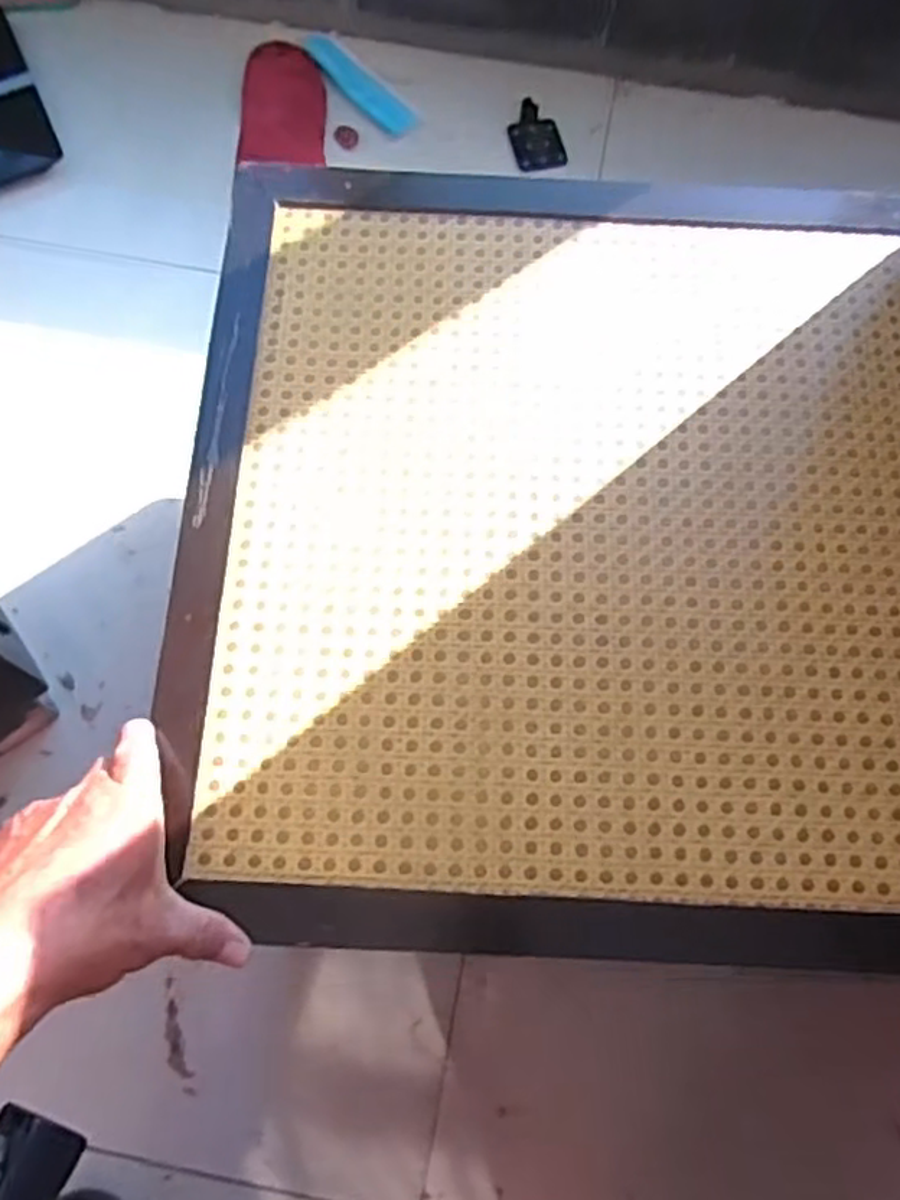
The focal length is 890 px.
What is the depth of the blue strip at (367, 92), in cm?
101.3
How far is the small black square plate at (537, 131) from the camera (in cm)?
99.6
